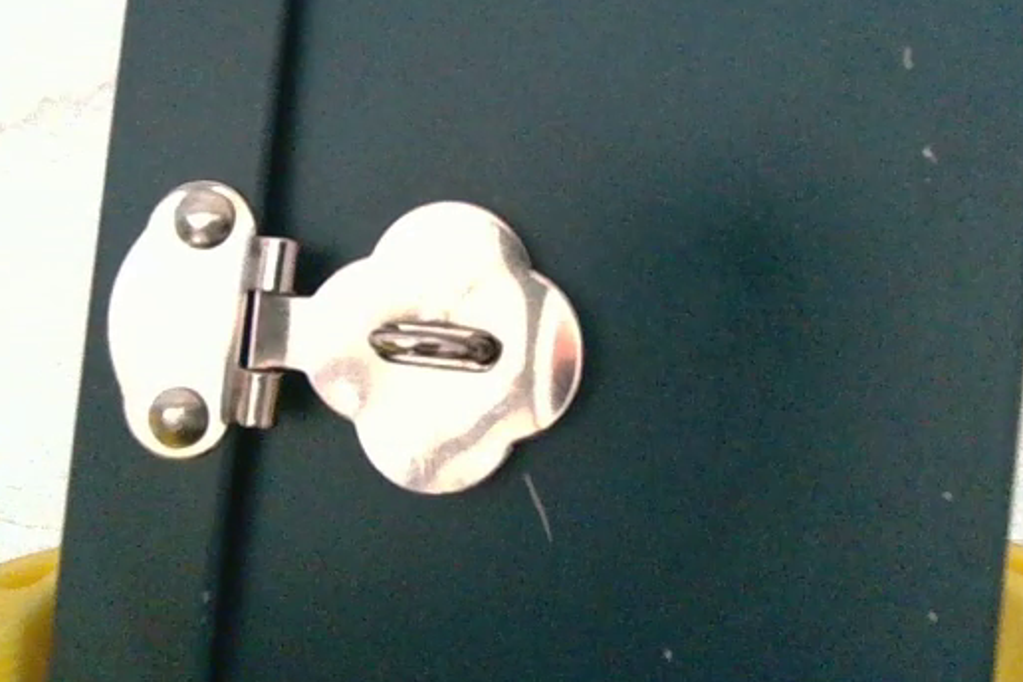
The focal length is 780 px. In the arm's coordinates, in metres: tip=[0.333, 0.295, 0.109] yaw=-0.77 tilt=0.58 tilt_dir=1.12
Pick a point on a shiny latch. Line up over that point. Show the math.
Shiny latch: pixel (435, 341)
Spot straight below the gripper: (520, 573)
Gap right in the image ≈ 0.001 m
Gap up in the image ≈ 0.028 m
Image right, in the arm's axes = (cos(yaw), sin(yaw)) = (cos(-0.77), sin(-0.77)) = (0.718, -0.696)
Image up, in the arm's axes = (-sin(yaw), cos(yaw)) = (0.696, 0.718)
Move = gap right × image right + gap up × image up = 0.001 × (0.718, -0.696) + 0.028 × (0.696, 0.718) = (0.020, 0.019) m
Target = tip + move = (0.333, 0.295) + (0.020, 0.019) = (0.353, 0.314) m
Length of the move = √(0.020² + 0.019²) = 0.028 m
Lined up before moving (within 0.02 m)? 0.028 ≥ 0.02, so no
